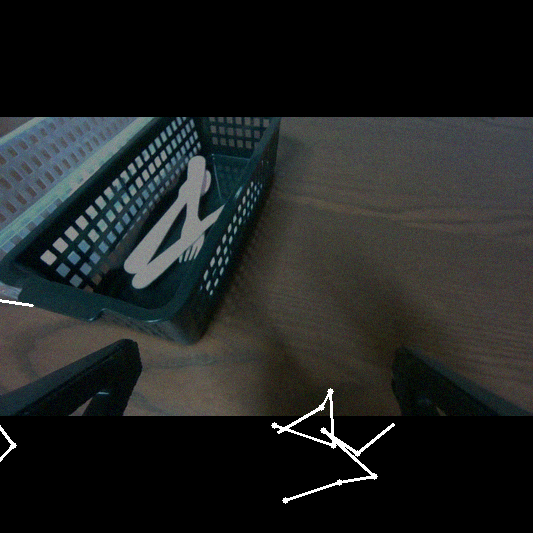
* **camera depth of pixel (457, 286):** 9.8 inches
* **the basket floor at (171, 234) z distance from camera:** 11.6 inches
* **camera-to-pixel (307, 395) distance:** 7.8 inches
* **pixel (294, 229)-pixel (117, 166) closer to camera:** pixel (117, 166)
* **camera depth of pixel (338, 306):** 9.5 inches
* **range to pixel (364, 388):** 7.9 inches
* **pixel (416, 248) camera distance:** 10.9 inches
